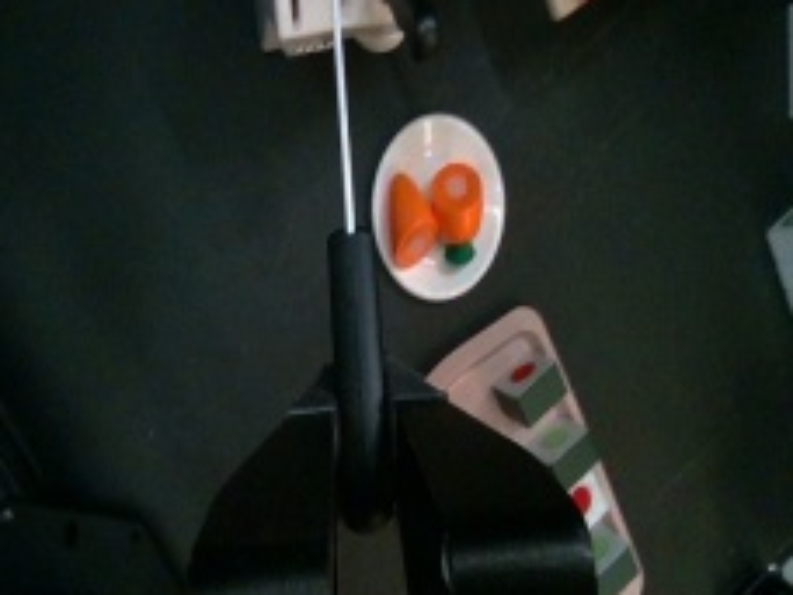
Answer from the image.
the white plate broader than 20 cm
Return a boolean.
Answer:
false
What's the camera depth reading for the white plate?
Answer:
37.9 cm
